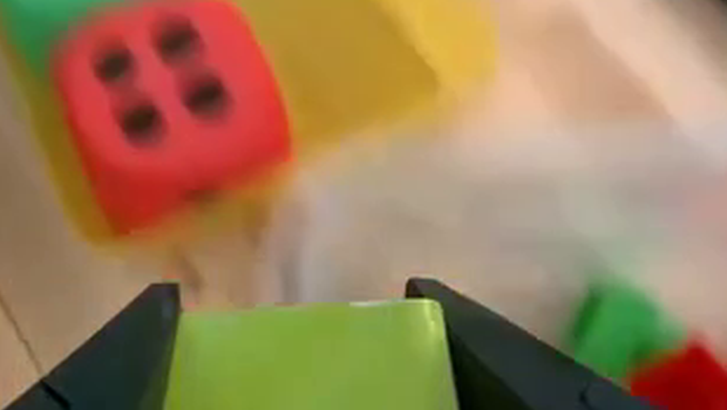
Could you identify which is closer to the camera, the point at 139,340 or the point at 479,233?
the point at 139,340

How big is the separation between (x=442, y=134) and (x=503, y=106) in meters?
0.031

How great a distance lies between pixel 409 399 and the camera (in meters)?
0.084

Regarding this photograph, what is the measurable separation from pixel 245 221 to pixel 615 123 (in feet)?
0.575

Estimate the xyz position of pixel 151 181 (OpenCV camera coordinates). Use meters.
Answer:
(-0.076, -0.008, 0.268)

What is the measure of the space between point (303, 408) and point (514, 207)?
0.289m

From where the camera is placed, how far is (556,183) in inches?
14.34

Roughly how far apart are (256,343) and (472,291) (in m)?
0.272

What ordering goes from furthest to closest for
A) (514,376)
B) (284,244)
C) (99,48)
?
1. (284,244)
2. (99,48)
3. (514,376)

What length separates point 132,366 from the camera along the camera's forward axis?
0.075 m

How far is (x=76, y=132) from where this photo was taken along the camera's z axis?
0.268 metres

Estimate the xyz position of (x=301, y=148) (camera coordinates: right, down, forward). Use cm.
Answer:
(-3.0, -2.7, 36.2)

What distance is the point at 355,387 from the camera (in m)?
0.084

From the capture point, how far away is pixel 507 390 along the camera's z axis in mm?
76

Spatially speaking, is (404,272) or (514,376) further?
(404,272)

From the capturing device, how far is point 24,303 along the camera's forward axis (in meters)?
0.339

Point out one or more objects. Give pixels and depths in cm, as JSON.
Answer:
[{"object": "lime green block", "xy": [306, 408], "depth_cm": 8.1}]

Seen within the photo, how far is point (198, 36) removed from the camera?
285 mm
